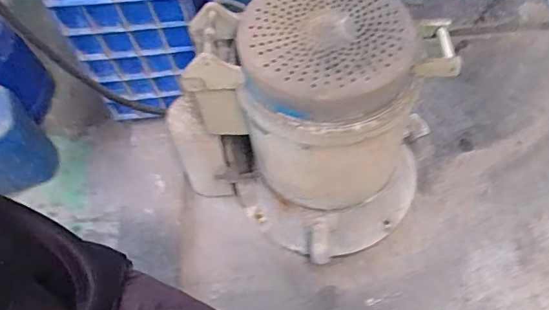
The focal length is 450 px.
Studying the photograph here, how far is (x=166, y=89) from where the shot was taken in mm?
1575

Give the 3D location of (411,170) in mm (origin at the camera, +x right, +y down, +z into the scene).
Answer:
(480, 54, 1529)

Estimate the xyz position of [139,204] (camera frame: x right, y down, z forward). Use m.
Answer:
(-0.465, 0.174, 1.649)

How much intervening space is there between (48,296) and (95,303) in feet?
0.33

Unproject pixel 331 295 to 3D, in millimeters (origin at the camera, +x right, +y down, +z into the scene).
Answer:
(181, 441, 1411)

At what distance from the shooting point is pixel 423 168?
161.0 cm

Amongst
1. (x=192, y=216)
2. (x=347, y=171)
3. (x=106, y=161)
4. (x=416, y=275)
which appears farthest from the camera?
(x=106, y=161)

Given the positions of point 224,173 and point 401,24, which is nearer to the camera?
point 401,24

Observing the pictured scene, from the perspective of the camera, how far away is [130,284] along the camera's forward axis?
1.215 feet

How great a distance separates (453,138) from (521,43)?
1.988 ft

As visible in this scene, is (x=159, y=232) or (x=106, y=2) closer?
(x=106, y=2)

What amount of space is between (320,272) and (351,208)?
0.805ft

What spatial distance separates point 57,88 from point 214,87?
112.2 centimetres

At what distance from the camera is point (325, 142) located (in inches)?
39.90

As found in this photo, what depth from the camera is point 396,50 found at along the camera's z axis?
3.225 ft

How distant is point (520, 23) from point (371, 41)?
1.26 meters

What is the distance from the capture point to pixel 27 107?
1.86m

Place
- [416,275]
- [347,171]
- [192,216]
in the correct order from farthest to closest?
1. [192,216]
2. [416,275]
3. [347,171]

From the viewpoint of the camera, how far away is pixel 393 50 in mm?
987

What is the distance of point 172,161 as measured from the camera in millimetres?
1630

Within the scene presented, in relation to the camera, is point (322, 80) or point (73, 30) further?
point (73, 30)

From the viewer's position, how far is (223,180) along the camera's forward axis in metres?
1.50

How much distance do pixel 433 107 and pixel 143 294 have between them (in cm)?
158.2
